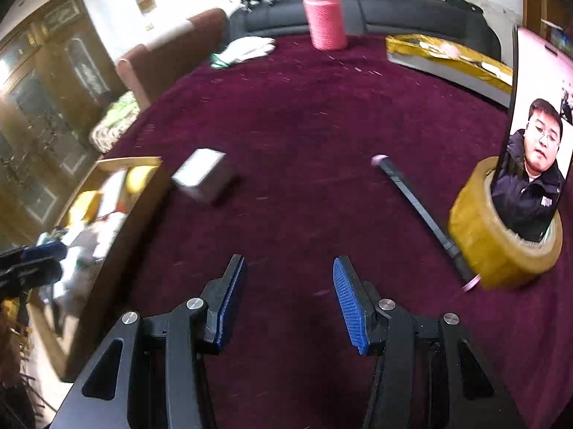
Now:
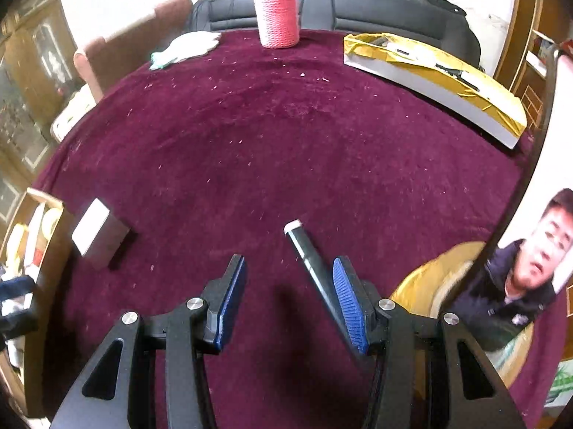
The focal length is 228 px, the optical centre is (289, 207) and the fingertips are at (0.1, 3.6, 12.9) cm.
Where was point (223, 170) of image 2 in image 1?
[313, 132]
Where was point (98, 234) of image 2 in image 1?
[207, 175]
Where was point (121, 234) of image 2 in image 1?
[225, 177]
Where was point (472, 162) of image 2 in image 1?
[497, 128]
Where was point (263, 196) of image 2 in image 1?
[350, 146]
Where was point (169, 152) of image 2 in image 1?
[260, 123]
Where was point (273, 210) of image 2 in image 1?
[360, 153]
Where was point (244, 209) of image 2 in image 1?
[337, 153]
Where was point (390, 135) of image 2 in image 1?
[434, 109]
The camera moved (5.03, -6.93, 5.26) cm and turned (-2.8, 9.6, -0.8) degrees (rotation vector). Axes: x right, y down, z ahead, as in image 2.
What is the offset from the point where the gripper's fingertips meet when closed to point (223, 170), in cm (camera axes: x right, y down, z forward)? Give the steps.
Match in image 1: (313, 132)
Lens distortion: too large to triangulate
Depth by eye: about 20.6 cm
Right of the camera: about -6.3 cm
Down from the camera: about -3.5 cm
Offset = (right, down, depth) - fingertips = (-6.3, -3.5, 20.6) - (0.1, 3.6, 12.9) = (-6.4, -7.1, 7.7) cm
If I closed now, would that point be between the fingertips? no
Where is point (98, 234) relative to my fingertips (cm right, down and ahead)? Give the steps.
Match in image 1: (207, 175)
Lens distortion: too large to triangulate
Depth by eye: about 14.0 cm
Right of the camera: about -16.2 cm
Down from the camera: about 2.4 cm
Offset = (right, down, depth) - fingertips = (-16.2, 2.4, 14.0) - (0.1, 3.6, 12.9) = (-16.3, -1.2, 1.1) cm
If I closed now, would that point be between the fingertips? no
